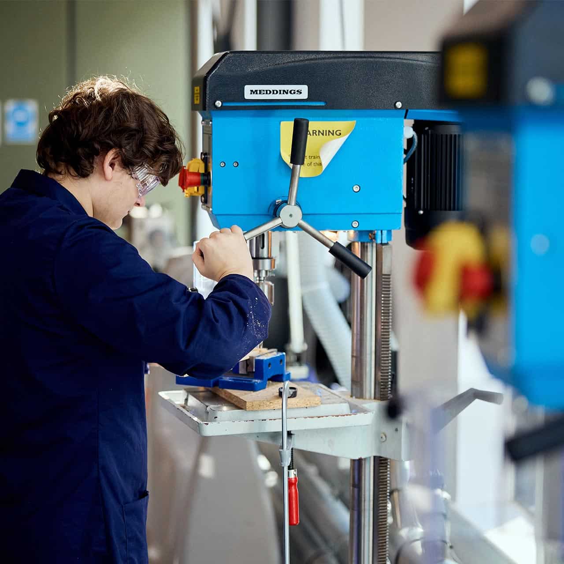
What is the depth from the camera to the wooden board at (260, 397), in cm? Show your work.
Edges: (220, 398), (313, 391)
Physical size parallel to the image plane ≈ 16.0 cm
Size in pixels = √((313 − 220)² + (398 − 391)²) = 93 px
Focal length ≈ 2010 px
Depth = focal length × physical size ÷ size in pixels = 2010 × 16.0 ÷ 93 = 345.8 cm
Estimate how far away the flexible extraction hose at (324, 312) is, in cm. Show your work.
Edges: (306, 235), (344, 387)
Physical size parallel to the image plane ≈ 35.9 cm
Size in pixels = √((344 − 306)² + (387 − 235)²) = 157 px
Depth = focal length × physical size ÷ size in pixels = 2010 × 35.9 ÷ 157 = 459.6 cm
